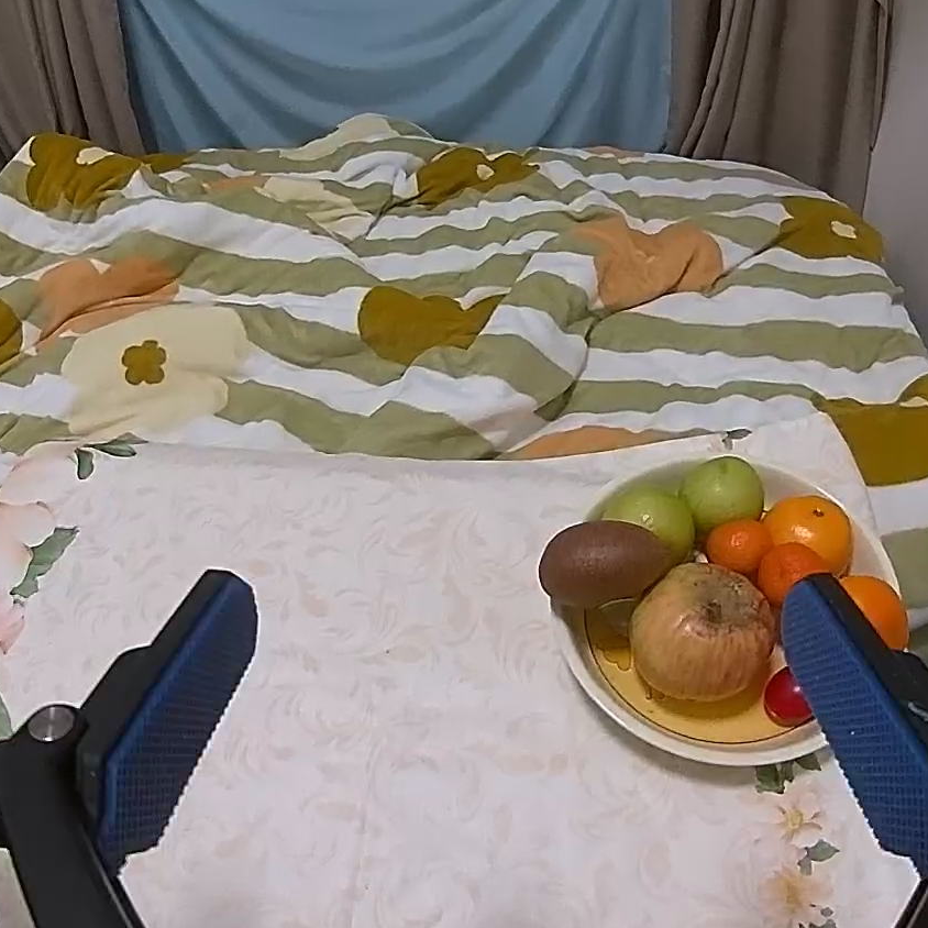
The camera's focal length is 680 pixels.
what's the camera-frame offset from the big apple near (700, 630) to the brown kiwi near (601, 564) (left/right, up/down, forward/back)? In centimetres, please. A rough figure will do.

4 cm to the left; 3 cm up; 2 cm forward

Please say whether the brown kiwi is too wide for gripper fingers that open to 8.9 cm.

no

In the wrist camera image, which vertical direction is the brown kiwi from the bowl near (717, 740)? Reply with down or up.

up

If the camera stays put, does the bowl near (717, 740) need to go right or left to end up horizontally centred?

left

